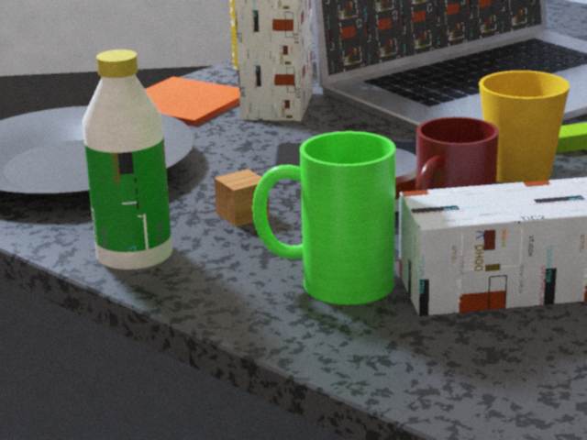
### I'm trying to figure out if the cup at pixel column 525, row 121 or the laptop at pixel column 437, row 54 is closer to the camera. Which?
the cup

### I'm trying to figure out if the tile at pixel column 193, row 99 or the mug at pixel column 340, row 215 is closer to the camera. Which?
the mug

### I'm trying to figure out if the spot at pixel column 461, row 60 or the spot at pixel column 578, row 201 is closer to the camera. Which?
the spot at pixel column 578, row 201

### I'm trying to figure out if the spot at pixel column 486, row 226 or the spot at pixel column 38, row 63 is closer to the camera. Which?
the spot at pixel column 486, row 226

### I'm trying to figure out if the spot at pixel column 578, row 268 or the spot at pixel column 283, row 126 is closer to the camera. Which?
the spot at pixel column 578, row 268

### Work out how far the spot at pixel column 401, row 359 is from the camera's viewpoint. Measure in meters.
0.823 metres

